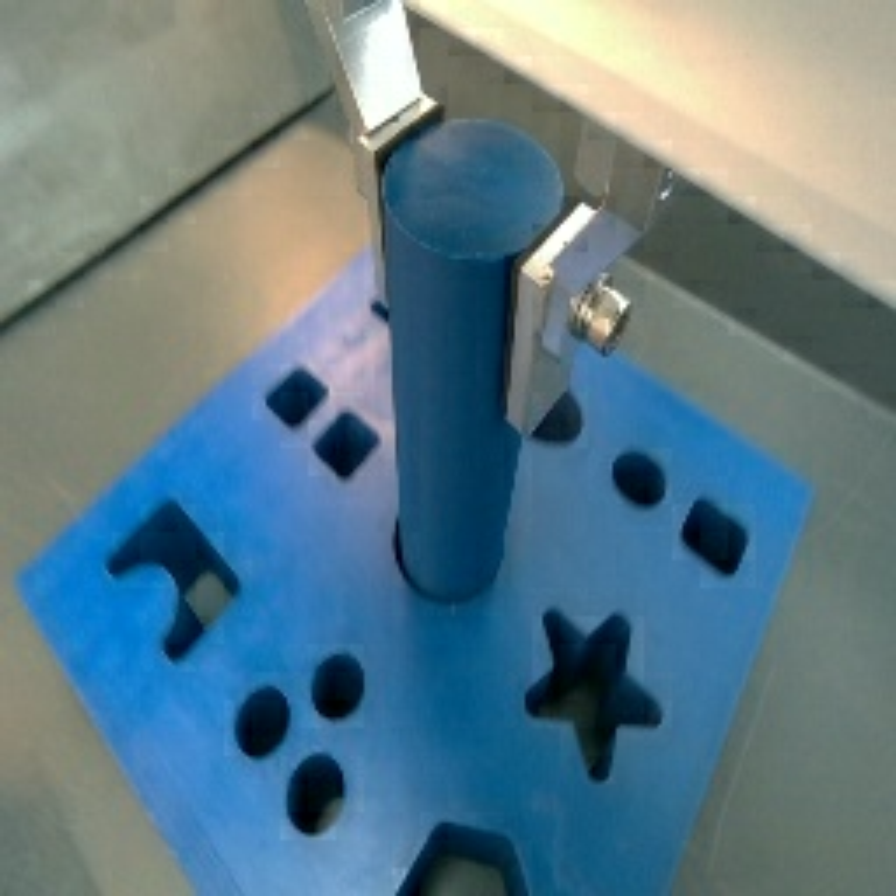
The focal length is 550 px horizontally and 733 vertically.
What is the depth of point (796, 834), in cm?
21.1
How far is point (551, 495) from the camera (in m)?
0.223
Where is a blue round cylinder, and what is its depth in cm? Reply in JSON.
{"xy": [463, 201], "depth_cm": 11.0}
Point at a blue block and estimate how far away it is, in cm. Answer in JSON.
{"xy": [341, 729], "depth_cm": 18.1}
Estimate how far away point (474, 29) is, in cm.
9.5
